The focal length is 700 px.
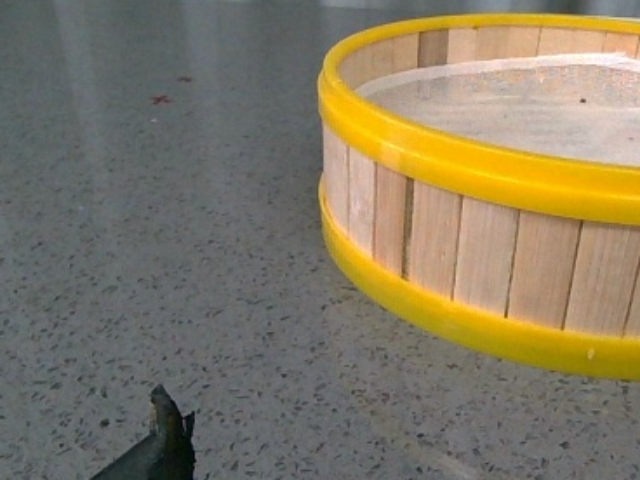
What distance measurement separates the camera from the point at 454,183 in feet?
0.639

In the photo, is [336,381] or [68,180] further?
[68,180]

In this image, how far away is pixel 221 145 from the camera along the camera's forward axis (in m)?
0.380

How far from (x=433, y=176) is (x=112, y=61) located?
0.396 m

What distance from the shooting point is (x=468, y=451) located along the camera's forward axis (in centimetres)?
17.7

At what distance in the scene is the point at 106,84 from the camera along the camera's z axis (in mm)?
483

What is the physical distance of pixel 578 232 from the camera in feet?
0.596

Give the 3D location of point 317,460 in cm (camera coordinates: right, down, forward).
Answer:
(-0.1, 5.7, 17.7)

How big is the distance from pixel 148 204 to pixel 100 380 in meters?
0.122

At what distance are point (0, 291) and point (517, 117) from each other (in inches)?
9.32

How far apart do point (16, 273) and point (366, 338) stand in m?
0.132

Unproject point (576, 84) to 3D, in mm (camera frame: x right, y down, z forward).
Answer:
(135, -82, 359)

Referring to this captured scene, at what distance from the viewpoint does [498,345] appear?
0.208 meters

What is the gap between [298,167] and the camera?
353mm

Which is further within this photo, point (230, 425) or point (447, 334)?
point (447, 334)

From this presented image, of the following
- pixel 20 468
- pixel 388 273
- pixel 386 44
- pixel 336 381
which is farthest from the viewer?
pixel 386 44

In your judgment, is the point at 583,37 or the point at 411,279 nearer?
the point at 411,279

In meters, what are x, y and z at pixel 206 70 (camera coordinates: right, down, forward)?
(-0.078, -0.119, 0.517)

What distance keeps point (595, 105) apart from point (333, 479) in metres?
0.261

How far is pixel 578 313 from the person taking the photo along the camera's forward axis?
7.58 inches

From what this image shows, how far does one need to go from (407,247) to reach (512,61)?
188mm

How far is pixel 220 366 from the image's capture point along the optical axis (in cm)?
21.3

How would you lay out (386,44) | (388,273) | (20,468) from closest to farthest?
(20,468) → (388,273) → (386,44)
